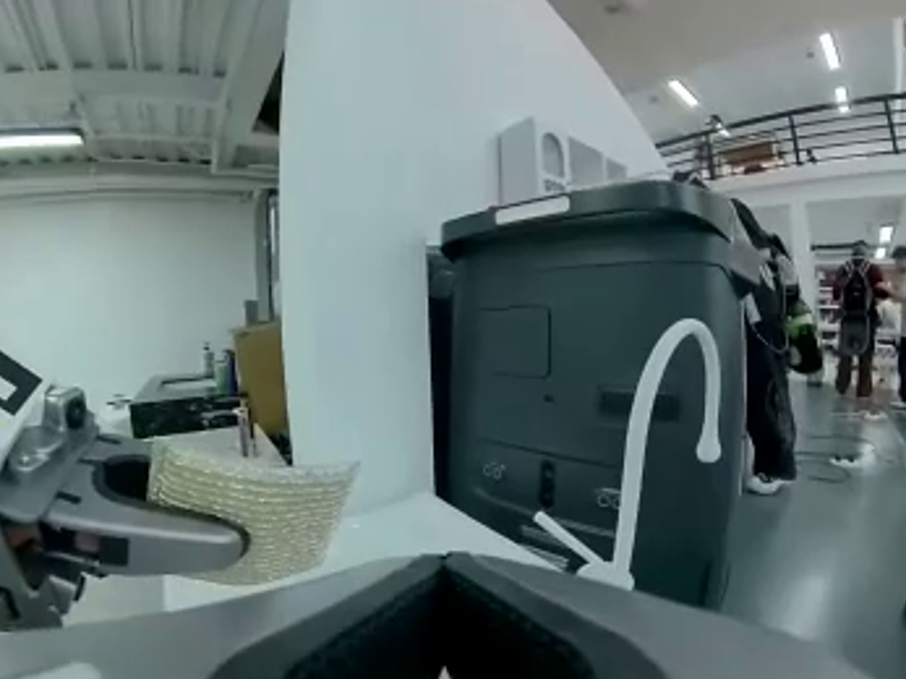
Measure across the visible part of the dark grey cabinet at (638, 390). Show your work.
Physical size ≈ 52.8 cm
Edge pixels: (446, 374), (743, 400)
Size in pixels = √((743 − 446)² + (400 − 374)²) = 298 px
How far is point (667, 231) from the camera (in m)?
0.504
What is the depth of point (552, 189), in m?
1.862
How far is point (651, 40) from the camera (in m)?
4.124
